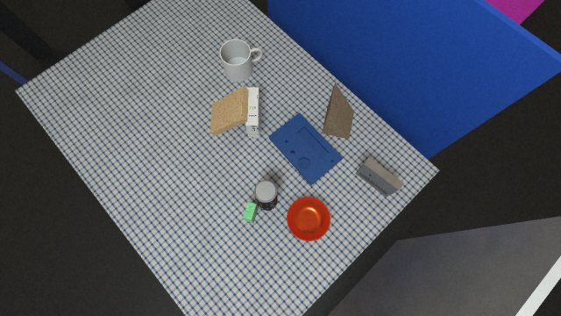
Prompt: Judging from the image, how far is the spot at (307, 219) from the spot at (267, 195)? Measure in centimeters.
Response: About 16.9 centimetres.

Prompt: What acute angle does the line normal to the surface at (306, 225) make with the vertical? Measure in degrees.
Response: About 0°.

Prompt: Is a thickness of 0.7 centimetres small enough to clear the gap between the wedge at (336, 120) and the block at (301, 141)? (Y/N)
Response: Y.

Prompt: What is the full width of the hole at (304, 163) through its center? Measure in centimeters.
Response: About 3.4 centimetres.

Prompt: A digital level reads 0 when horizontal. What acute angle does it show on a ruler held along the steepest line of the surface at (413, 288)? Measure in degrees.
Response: About 90°.

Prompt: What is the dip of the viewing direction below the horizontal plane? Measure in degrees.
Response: About 72°.

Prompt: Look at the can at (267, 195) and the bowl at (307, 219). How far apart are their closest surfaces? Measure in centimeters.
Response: About 3.5 centimetres.

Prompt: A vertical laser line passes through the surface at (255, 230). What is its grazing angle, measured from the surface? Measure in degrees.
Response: About 90°.

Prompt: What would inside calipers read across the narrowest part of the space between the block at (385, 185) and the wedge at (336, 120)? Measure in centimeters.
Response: About 8.7 centimetres.

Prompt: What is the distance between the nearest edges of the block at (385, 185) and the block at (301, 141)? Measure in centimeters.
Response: About 5.2 centimetres.

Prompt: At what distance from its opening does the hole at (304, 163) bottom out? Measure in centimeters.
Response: About 0.9 centimetres.

